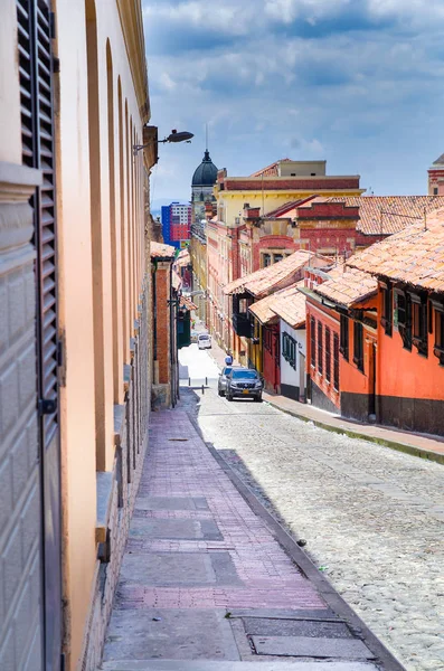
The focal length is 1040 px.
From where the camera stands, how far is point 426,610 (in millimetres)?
7473

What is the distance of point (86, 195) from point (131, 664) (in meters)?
2.53

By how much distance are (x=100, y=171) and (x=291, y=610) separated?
3.35 meters

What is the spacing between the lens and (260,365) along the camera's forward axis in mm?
47656

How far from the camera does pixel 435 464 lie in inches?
605

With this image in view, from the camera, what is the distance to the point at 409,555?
30.6 ft

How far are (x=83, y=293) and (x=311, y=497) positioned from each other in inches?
360

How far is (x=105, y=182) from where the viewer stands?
6977 mm

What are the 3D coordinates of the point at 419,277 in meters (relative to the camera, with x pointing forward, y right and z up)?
(16.16, 3.07, 0.89)

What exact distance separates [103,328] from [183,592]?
2.50 metres

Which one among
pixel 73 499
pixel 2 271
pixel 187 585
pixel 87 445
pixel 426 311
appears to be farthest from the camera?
pixel 426 311

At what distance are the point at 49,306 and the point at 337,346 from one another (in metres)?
24.6

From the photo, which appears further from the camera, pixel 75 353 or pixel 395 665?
pixel 395 665

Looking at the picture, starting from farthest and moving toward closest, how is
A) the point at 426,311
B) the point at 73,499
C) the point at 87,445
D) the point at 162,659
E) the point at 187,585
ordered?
the point at 426,311
the point at 187,585
the point at 162,659
the point at 87,445
the point at 73,499

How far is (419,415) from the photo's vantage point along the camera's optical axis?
19031 mm

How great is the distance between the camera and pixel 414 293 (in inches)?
726

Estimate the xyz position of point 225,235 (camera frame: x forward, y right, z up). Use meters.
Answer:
(69.69, 0.22, 6.69)

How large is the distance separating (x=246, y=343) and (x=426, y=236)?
116 ft

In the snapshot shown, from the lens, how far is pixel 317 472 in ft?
52.0

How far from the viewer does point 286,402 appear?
35406 millimetres

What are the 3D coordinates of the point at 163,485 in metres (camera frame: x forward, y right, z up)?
(15.04, -0.84, -2.17)

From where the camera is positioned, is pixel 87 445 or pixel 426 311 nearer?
pixel 87 445

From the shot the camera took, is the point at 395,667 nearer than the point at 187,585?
Yes
